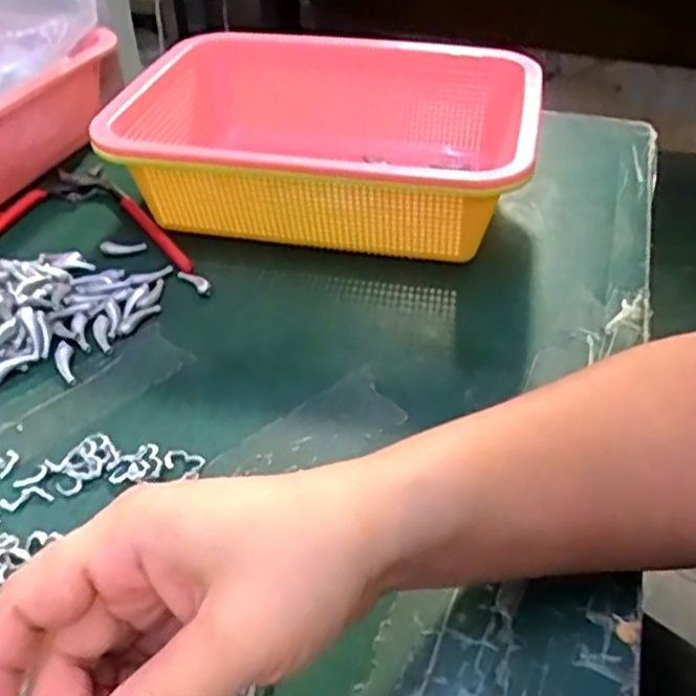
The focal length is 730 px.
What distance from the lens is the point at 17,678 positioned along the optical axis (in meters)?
0.202

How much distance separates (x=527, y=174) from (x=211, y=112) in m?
0.266

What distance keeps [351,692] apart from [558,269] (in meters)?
0.288

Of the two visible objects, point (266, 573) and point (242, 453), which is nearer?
point (266, 573)

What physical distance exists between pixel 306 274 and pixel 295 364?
7.9cm

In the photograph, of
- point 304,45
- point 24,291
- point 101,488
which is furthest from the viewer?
point 304,45

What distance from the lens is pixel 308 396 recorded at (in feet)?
1.259

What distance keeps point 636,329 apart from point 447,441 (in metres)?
0.220

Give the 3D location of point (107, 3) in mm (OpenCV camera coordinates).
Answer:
(-185, -265, 563)

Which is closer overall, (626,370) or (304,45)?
(626,370)

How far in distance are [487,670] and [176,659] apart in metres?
0.129

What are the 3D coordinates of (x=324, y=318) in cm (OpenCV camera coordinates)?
(-1.4, -1.7, 42.5)

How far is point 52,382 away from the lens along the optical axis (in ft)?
1.275

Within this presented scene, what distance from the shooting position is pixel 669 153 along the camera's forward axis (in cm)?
211.8

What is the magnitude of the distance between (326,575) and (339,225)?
0.918 ft

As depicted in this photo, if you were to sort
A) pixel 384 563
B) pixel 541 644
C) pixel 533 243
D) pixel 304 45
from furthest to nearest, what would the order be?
pixel 304 45 → pixel 533 243 → pixel 541 644 → pixel 384 563

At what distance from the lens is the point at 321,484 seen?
0.220 m

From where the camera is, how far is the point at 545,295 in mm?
440

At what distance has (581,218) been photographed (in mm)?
497

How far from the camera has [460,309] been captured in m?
0.429

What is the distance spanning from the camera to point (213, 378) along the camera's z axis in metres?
0.391

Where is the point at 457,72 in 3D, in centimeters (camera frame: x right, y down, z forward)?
(8.0, -20.1, 53.3)
